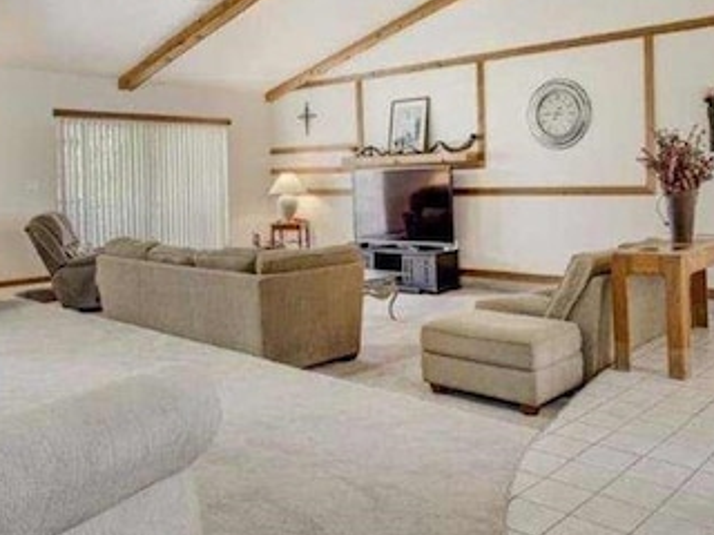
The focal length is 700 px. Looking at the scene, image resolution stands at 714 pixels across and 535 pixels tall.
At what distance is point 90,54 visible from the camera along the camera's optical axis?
7.71 meters

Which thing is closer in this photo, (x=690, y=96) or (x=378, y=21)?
(x=690, y=96)

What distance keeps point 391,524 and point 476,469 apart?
0.56m

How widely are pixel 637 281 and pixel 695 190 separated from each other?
661mm

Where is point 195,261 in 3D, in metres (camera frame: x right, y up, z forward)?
(-1.12, 0.06, 4.98)

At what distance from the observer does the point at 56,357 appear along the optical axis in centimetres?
484

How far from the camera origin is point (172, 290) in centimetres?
518

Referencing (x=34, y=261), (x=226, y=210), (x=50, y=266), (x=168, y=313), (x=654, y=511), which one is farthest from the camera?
(x=226, y=210)

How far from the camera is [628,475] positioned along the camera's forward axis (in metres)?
2.68

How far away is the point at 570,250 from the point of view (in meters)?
7.11

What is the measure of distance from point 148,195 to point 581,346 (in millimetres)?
6513

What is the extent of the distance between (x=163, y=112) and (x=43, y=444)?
801 centimetres

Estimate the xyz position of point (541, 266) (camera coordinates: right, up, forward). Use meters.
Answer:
(1.98, 0.03, 7.40)

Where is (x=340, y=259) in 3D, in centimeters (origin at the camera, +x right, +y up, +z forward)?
(-10, 7, 470)

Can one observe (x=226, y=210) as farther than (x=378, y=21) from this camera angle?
Yes

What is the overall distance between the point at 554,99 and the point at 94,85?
539cm

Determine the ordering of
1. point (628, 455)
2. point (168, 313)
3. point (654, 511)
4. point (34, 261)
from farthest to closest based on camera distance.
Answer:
point (34, 261) → point (168, 313) → point (628, 455) → point (654, 511)

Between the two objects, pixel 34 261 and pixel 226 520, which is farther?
pixel 34 261

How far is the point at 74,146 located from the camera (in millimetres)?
8297

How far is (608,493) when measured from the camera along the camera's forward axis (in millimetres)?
2552

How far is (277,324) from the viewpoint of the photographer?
4499 mm

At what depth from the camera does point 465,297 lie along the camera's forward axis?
277 inches

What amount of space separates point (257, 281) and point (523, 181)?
3.94m
